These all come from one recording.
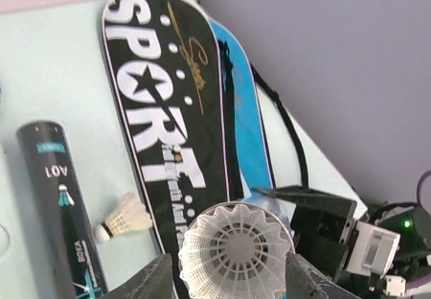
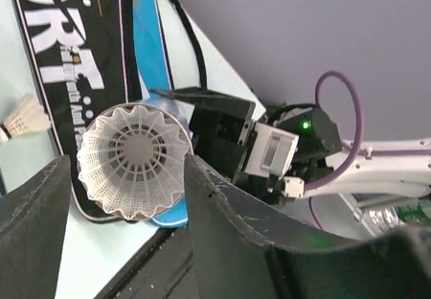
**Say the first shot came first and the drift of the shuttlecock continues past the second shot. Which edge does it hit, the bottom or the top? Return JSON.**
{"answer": "the top"}

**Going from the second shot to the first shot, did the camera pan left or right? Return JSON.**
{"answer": "left"}

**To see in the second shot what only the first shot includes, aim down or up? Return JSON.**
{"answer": "up"}

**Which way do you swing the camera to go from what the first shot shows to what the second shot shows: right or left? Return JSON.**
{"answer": "right"}

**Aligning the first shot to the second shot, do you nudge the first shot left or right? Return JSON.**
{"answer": "left"}

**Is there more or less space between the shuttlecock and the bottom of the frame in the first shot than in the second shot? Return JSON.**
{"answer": "less"}

